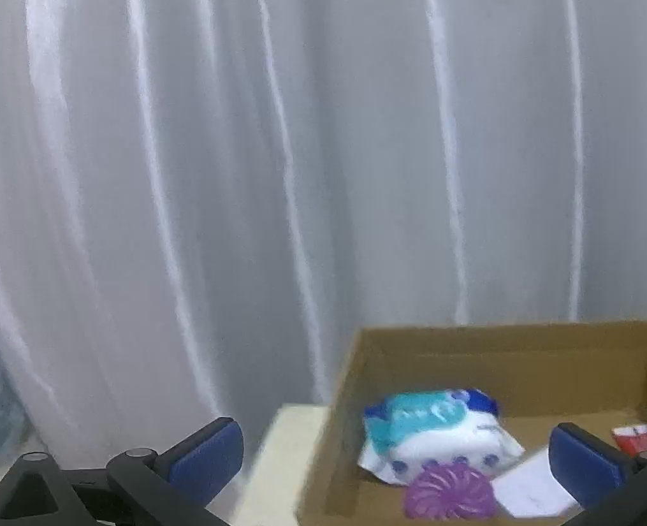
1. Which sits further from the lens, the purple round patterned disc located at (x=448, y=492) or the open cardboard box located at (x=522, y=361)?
open cardboard box
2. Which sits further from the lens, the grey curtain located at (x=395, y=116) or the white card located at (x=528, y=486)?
grey curtain
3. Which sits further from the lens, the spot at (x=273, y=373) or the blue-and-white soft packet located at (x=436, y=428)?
spot at (x=273, y=373)
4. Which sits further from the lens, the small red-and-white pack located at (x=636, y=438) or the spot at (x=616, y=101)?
spot at (x=616, y=101)
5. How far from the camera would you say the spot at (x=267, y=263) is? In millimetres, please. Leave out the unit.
607
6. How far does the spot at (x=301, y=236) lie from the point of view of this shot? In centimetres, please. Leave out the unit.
60.9
